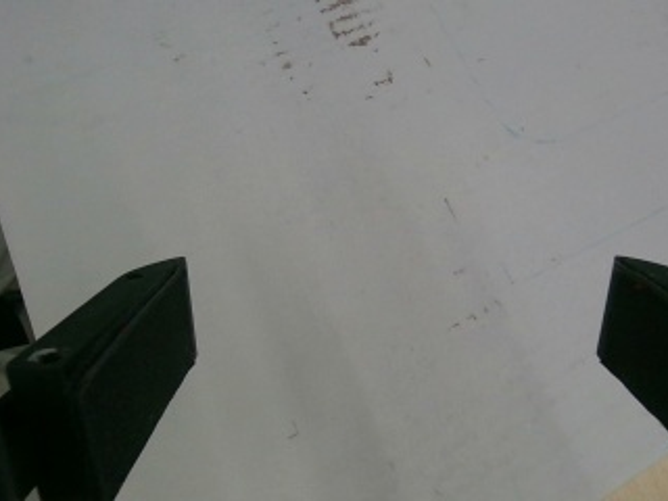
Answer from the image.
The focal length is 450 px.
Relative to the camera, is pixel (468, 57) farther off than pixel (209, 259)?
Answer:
yes
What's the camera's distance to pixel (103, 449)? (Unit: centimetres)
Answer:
6.5
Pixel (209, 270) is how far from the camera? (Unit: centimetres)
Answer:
25.5
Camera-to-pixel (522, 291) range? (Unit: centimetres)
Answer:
26.8
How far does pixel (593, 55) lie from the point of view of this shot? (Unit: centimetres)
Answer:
32.3
